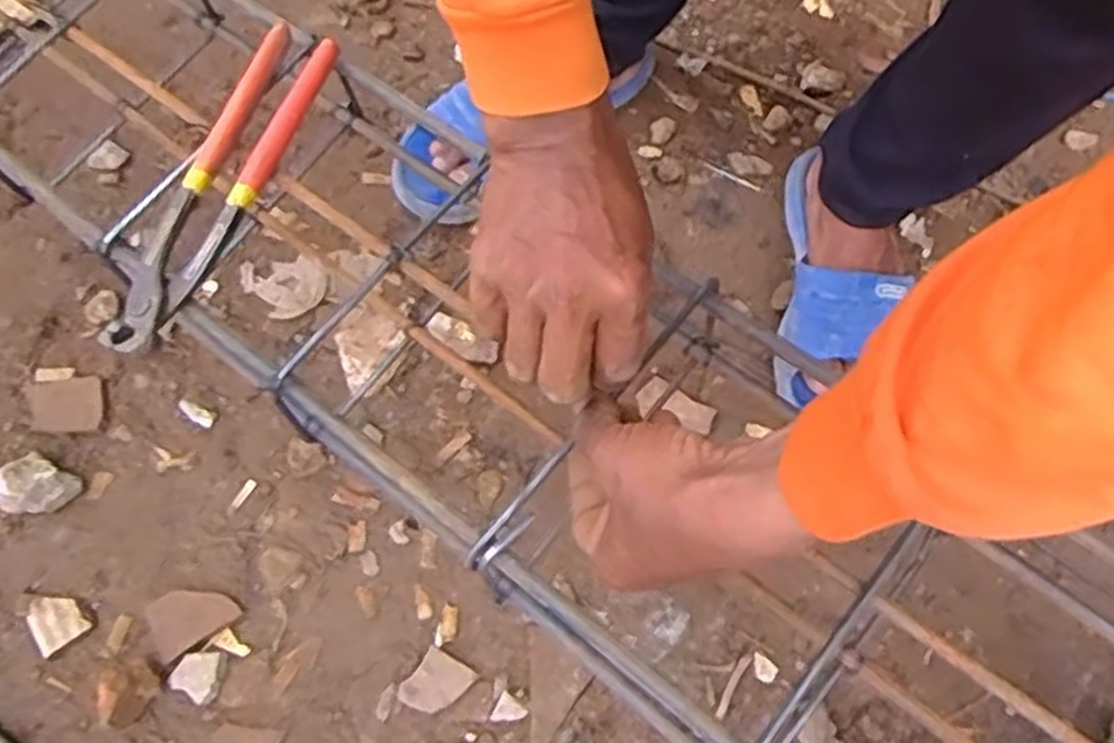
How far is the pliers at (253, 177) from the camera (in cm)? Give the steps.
Edge pixels: (322, 39), (134, 352)
True size parallel to the image plane: about 21.2 cm
Apparent size = sqrt((322 - 134)^2 + (352 - 39)^2) = 365 px
Focal length: about 880 px
Distance = focal length * true size / apparent size = 880 * 21.2 / 365 = 51.1 cm
